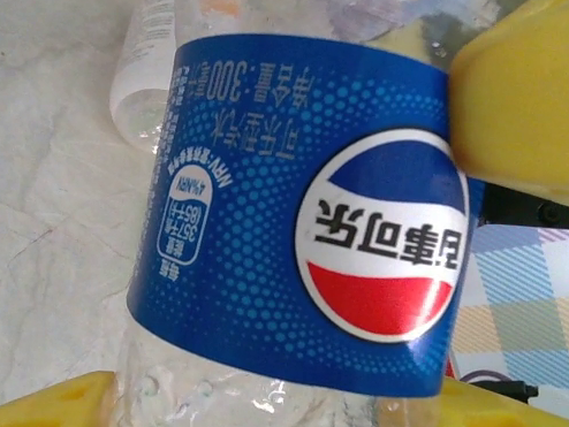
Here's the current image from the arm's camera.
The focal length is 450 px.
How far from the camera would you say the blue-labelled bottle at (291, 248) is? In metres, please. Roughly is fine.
About 0.05 metres.
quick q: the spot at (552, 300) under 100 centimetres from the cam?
Yes.
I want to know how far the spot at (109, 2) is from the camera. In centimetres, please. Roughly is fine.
About 28 centimetres.
